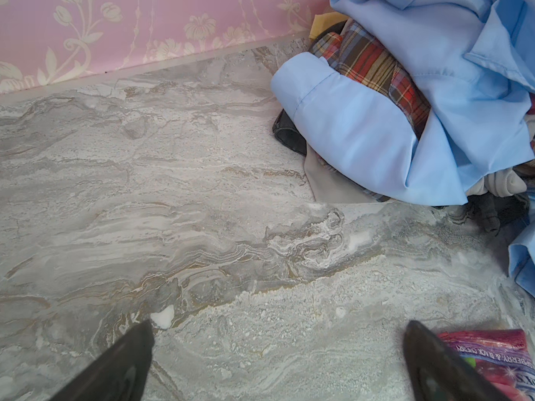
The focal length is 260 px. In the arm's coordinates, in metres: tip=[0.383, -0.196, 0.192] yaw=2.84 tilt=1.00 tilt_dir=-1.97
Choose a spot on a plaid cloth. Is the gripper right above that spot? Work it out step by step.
Plaid cloth: at (371, 62)
Where the gripper would land: (247, 345)
Offset right in the image ≈ 0.126 m
Offset up in the image ≈ 0.268 m
Image right, in the arm's axes = (cos(yaw), sin(yaw)) = (cos(2.84), sin(2.84)) = (-0.955, 0.297)
Image up, in the arm's axes = (-sin(yaw), cos(yaw)) = (-0.297, -0.955)
Move = offset right × image right + offset up × image up = 0.126 × (-0.955, 0.297) + 0.268 × (-0.297, -0.955) = (-0.200, -0.219) m
Goal = tip + move = (0.383, -0.196) + (-0.200, -0.219) = (0.183, -0.415) m
Length of the move = √((-0.200)² + (-0.219)²) = 0.297 m
Lined up (within 0.02 m)? 0.297 ≥ 0.02, so no
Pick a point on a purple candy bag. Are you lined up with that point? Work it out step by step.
Purple candy bag: at (486, 360)
Where the gripper would land: (247, 345)
Offset right in the image ≈ 0.227 m
Offset up in the image ≈ -0.015 m
Image right, in the arm's axes = (cos(yaw), sin(yaw)) = (cos(2.84), sin(2.84)) = (-0.955, 0.297)
Image up, in the arm's axes = (-sin(yaw), cos(yaw)) = (-0.297, -0.955)
Move = offset right × image right + offset up × image up = 0.227 × (-0.955, 0.297) + (-0.015) × (-0.297, -0.955) = (-0.212, 0.082) m
Goal = tip + move = (0.383, -0.196) + (-0.212, 0.082) = (0.171, -0.114) m
Length of the move = √((-0.212)² + 0.082²) = 0.227 m
Lined up (within 0.02 m)? 0.227 ≥ 0.02, so no
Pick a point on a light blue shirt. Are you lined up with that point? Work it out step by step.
Light blue shirt: at (471, 81)
Where the gripper would land: (247, 345)
Offset right in the image ≈ 0.211 m
Offset up in the image ≈ 0.217 m
Image right, in the arm's axes = (cos(yaw), sin(yaw)) = (cos(2.84), sin(2.84)) = (-0.955, 0.297)
Image up, in the arm's axes = (-sin(yaw), cos(yaw)) = (-0.297, -0.955)
Move = offset right × image right + offset up × image up = 0.211 × (-0.955, 0.297) + 0.217 × (-0.297, -0.955) = (-0.266, -0.145) m
Goal = tip + move = (0.383, -0.196) + (-0.266, -0.145) = (0.117, -0.341) m
Length of the move = √((-0.266)² + (-0.145)²) = 0.303 m
Lined up (within 0.02 m)? 0.303 ≥ 0.02, so no
